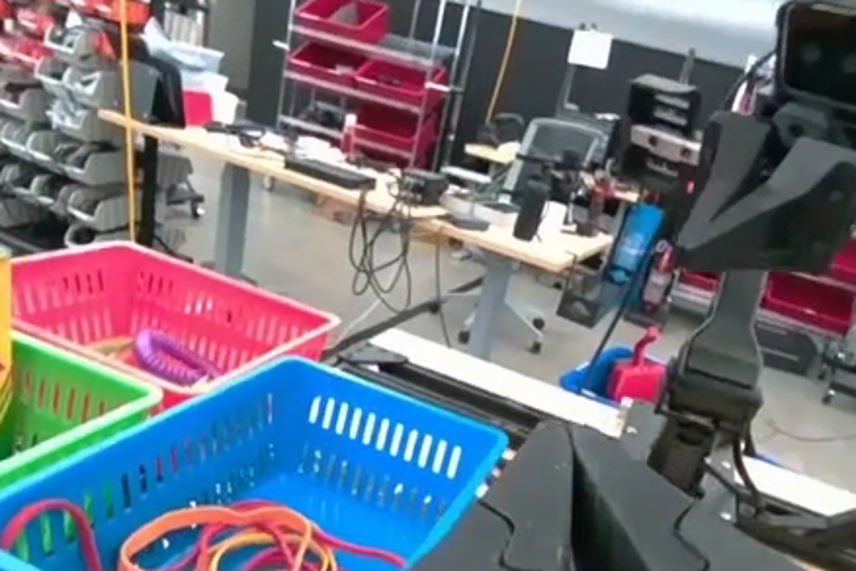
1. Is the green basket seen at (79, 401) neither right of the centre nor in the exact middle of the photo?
yes
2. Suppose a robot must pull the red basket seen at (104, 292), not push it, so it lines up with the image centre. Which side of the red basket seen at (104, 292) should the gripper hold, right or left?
right
